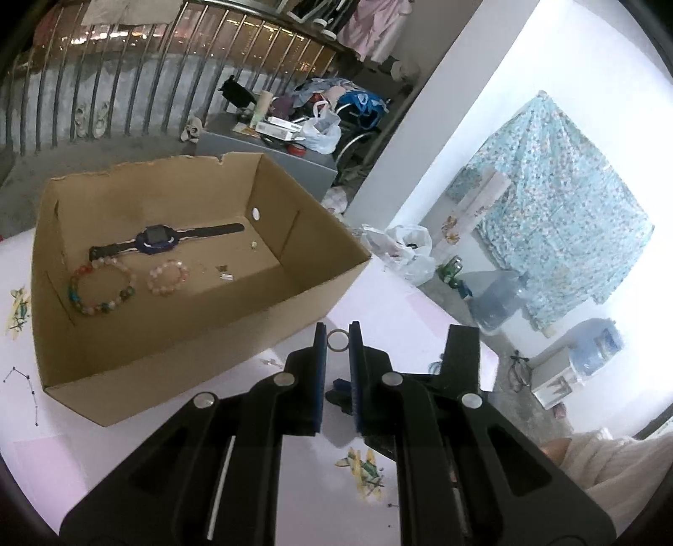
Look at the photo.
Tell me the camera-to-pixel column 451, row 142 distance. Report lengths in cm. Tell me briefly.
Somewhere near 106.5 cm.
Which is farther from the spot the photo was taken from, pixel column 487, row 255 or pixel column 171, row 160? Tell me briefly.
Looks like pixel column 487, row 255.
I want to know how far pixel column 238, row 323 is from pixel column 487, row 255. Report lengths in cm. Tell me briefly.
approx 170.4 cm
